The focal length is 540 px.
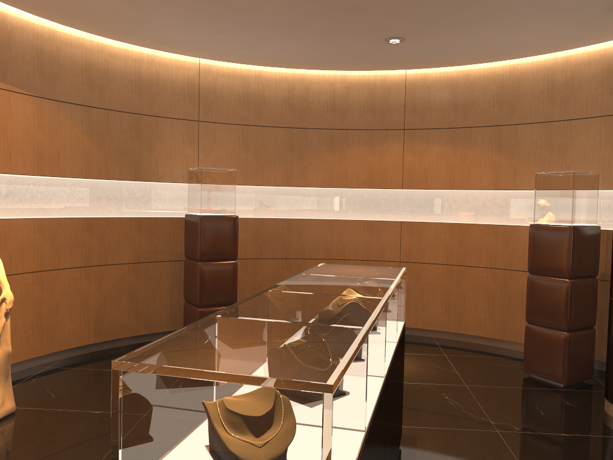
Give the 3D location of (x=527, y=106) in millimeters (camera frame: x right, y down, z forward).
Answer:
(2482, -1382, 6037)

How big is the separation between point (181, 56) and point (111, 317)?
308 centimetres

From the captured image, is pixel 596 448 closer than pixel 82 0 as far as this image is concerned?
Yes

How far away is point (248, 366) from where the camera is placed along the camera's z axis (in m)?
1.40

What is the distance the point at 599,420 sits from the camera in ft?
13.8

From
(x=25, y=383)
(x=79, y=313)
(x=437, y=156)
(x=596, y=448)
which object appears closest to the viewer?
(x=596, y=448)

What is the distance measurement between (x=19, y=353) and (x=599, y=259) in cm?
577

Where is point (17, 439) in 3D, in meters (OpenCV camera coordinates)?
(-1.96, 1.43, 3.65)

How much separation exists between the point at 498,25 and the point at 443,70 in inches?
64.6

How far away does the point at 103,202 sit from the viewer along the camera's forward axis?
18.9 ft

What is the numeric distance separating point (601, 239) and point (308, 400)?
16.9ft

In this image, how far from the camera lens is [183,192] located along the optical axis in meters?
6.36

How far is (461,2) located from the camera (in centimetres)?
437

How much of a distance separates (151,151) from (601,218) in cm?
487

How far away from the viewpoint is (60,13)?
4839 mm

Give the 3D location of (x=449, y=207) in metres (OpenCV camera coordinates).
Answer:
(1.75, -0.27, 6.57)

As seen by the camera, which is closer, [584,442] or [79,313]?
[584,442]

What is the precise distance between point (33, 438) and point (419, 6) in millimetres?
4405

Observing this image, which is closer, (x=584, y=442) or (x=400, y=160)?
(x=584, y=442)

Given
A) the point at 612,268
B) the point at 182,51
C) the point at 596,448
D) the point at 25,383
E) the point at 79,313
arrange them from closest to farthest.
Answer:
the point at 596,448 → the point at 612,268 → the point at 25,383 → the point at 79,313 → the point at 182,51

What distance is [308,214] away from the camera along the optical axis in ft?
22.6

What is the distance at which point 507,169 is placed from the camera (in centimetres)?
619

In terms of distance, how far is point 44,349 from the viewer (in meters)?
5.27
